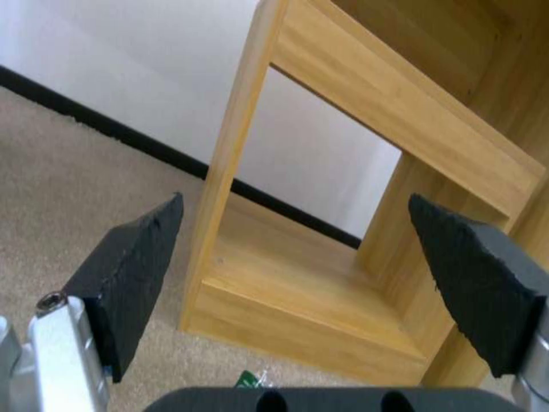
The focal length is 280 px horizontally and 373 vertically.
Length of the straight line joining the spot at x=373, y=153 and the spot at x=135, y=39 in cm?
93.2 cm
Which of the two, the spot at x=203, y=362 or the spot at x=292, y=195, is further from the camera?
the spot at x=292, y=195
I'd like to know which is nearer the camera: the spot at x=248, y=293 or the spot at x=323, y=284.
the spot at x=248, y=293
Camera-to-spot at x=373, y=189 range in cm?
120.2 cm
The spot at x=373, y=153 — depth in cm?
115.1 cm
